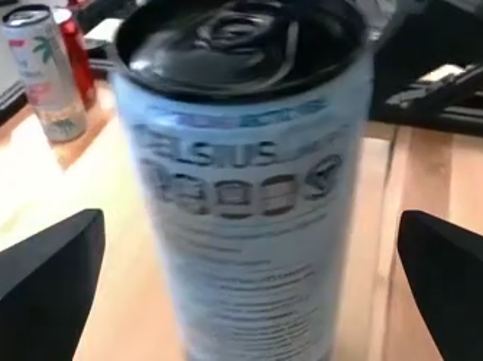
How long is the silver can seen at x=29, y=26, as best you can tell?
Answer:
16.3 cm.
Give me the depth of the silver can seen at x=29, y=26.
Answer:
48.3 cm.
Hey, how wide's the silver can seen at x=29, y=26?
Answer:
5.5 cm.
